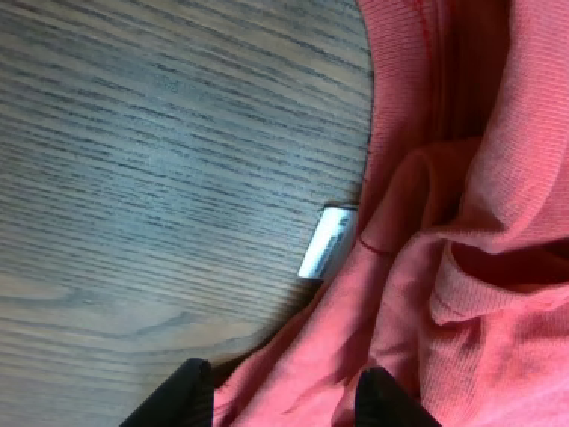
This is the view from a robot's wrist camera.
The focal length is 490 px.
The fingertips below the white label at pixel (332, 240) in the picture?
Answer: Yes.
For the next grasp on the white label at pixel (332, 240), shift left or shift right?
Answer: Should be right.
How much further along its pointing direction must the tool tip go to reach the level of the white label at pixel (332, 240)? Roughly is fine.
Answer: Close to 7cm.
